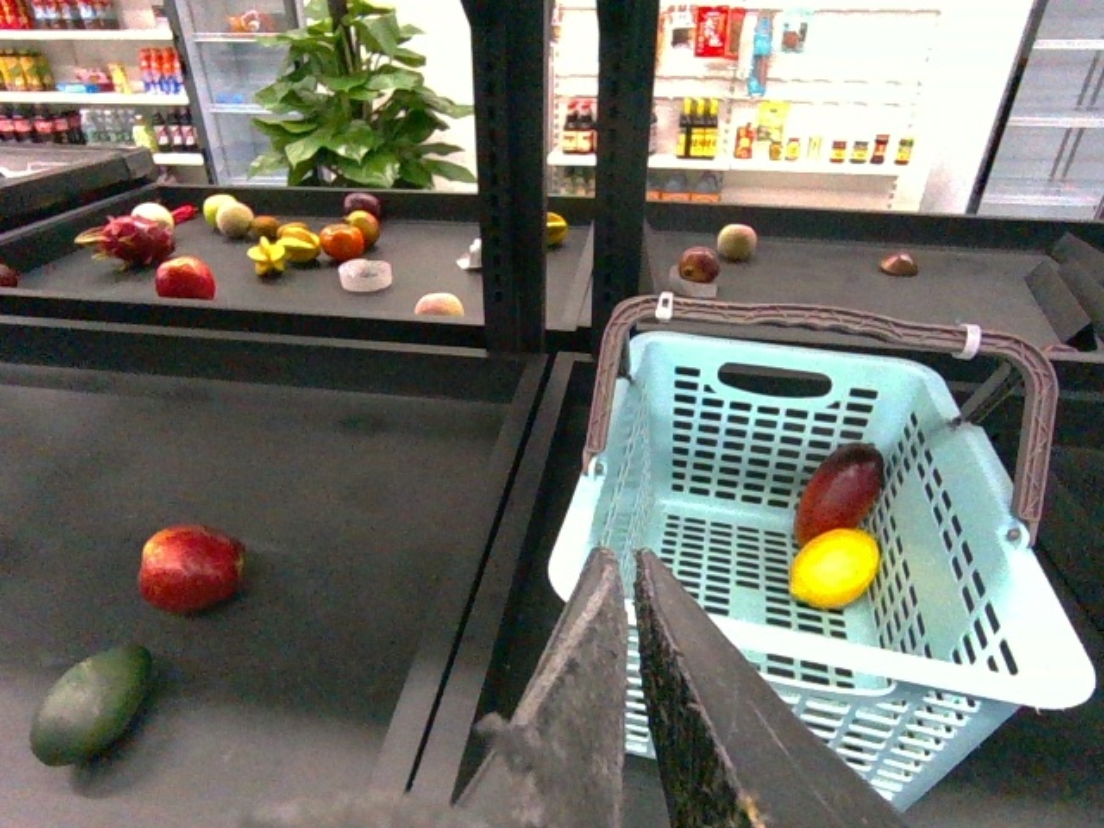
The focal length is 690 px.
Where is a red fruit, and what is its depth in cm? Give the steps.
Location: (190, 568)
Endpoints: (187, 615), (194, 525)
Size in pixels = √((194 - 187)² + (615 - 525)²) = 90 px
True size ≈ 7.9 cm
Depth = focal length × true size / size in pixels = 690 × 7.9 / 90 = 60.6 cm
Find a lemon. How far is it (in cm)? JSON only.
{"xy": [837, 568], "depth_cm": 59.5}
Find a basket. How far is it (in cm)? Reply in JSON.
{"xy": [690, 395], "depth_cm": 69.4}
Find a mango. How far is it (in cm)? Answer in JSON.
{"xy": [840, 490], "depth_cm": 64.0}
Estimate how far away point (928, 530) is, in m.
0.534
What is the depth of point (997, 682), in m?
0.346
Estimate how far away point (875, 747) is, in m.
0.430
